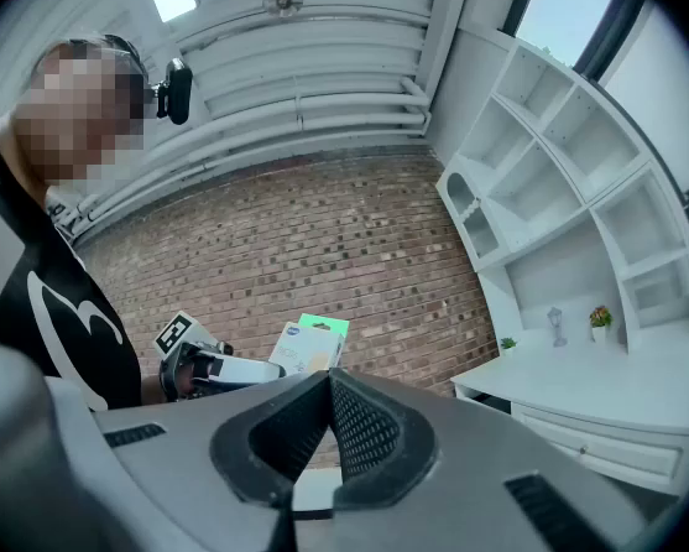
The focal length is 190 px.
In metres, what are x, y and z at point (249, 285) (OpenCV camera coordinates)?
(-0.630, 0.063, 1.142)

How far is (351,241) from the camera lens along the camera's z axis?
1254 millimetres

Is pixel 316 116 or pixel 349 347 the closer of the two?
pixel 349 347

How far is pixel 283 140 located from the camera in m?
1.363

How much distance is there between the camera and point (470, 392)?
2.854 ft

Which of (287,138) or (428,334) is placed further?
(287,138)

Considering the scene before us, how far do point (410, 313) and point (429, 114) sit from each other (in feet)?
5.835

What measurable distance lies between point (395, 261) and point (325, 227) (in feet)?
1.753

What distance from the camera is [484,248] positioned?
3.681 feet

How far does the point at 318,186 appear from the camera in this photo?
140.3cm

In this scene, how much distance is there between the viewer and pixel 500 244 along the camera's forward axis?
0.908m

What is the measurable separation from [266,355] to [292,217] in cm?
97.0

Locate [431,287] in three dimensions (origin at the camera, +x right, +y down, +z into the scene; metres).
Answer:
(0.572, 0.077, 1.180)

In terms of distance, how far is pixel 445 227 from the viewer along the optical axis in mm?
1341

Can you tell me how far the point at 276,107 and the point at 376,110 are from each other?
0.874 metres

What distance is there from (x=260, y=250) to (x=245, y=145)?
107.0 centimetres

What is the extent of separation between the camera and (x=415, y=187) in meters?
1.438

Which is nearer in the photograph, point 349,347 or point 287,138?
point 349,347

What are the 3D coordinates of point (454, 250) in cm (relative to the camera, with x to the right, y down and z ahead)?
(81.8, -18.6, 128.2)

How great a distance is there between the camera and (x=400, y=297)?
3.769 ft

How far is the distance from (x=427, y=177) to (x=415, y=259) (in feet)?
2.762
